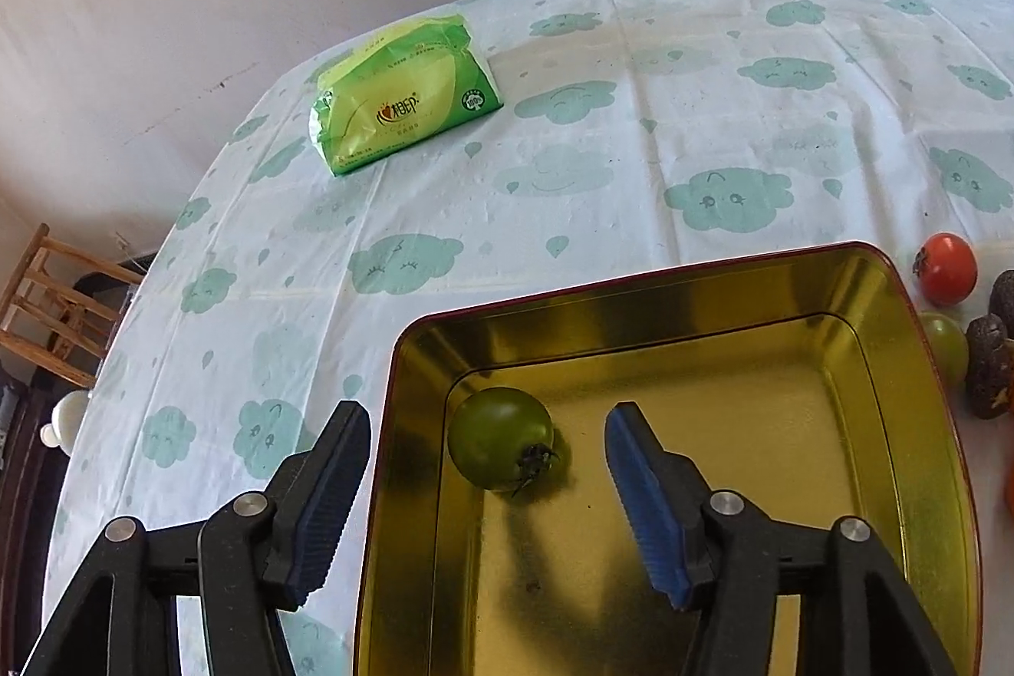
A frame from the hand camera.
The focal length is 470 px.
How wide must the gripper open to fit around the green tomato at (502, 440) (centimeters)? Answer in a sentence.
Side to side, the width of the green tomato at (502, 440) is about 3.7 cm.

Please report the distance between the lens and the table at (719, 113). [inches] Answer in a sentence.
The table at (719, 113) appears at a camera distance of 9.5 in.

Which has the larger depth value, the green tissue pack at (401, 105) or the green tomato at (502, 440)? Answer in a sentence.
For the green tissue pack at (401, 105) versus the green tomato at (502, 440), the deeper object is the green tissue pack.

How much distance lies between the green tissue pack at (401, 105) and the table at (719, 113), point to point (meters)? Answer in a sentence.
The real-world distance between the green tissue pack at (401, 105) and the table at (719, 113) is approximately 0.206 m.

